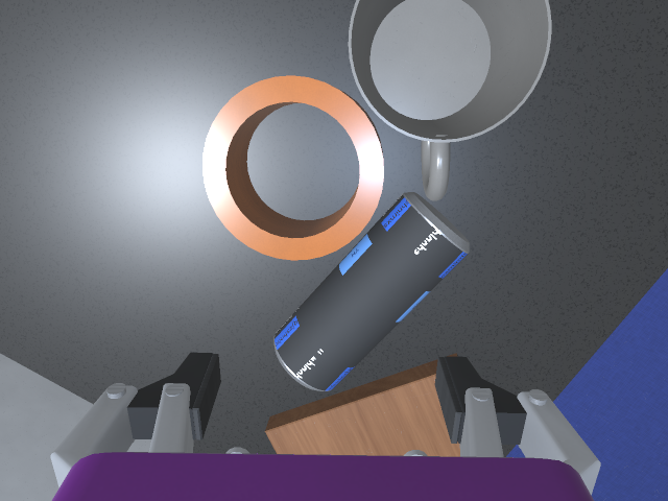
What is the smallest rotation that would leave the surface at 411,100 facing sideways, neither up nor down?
90°.
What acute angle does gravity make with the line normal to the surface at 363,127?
0°.
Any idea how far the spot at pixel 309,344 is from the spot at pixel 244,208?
9.1 centimetres.
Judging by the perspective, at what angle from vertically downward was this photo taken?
17°.
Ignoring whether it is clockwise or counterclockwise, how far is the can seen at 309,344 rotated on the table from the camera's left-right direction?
50°.
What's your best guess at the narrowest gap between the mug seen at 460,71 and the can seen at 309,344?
0.6 centimetres.
